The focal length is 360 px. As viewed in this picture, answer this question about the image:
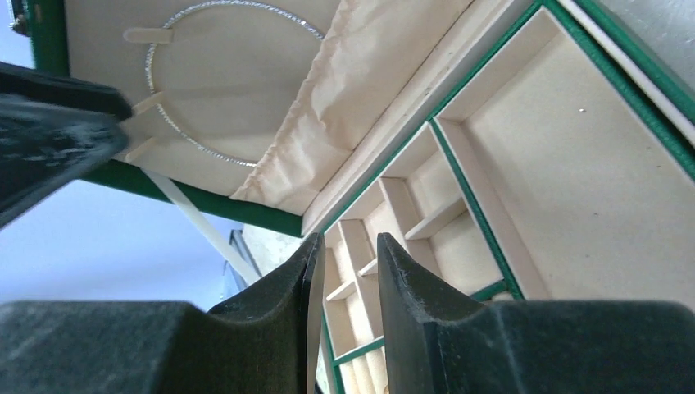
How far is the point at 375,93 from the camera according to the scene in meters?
0.19

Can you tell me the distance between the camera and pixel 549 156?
13.6 cm

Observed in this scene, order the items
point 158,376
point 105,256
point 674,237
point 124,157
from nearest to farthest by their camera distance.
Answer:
point 158,376, point 674,237, point 124,157, point 105,256

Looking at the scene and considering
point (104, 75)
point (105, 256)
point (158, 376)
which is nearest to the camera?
point (158, 376)

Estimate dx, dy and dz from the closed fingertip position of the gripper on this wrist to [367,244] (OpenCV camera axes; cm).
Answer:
(1.0, 1.2, 8.3)

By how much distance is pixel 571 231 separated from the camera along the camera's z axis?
0.13 meters

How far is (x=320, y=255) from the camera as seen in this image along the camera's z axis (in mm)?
118

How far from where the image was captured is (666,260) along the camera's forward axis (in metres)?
0.11

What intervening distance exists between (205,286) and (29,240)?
272 millimetres

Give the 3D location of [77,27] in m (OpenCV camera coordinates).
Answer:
(-0.130, -0.082, 0.165)

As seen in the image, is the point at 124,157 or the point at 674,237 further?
the point at 124,157

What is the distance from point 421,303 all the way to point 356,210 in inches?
6.20

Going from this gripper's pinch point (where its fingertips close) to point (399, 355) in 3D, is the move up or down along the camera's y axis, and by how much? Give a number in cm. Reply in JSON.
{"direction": "down", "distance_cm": 1.8}

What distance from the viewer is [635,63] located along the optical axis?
107 millimetres

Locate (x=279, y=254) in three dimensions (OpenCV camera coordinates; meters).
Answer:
(-0.100, 0.069, 0.474)

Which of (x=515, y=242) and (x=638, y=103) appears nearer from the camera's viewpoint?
(x=638, y=103)

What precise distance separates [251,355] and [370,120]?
170 millimetres

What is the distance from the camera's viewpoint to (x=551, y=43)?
13.8 centimetres

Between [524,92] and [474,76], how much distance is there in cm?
2.2

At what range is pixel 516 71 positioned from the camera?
0.15m

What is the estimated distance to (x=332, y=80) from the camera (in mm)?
181

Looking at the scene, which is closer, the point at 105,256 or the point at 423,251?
the point at 423,251

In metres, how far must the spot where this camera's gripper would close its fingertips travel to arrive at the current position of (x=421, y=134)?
0.07

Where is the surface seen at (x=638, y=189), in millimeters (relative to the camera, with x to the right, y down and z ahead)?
(90, -4, 111)

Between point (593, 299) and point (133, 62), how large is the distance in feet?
0.76

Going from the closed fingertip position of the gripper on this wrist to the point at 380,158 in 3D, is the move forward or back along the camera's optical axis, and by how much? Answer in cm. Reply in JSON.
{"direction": "forward", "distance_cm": 5.6}

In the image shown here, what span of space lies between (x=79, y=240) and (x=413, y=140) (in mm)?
575
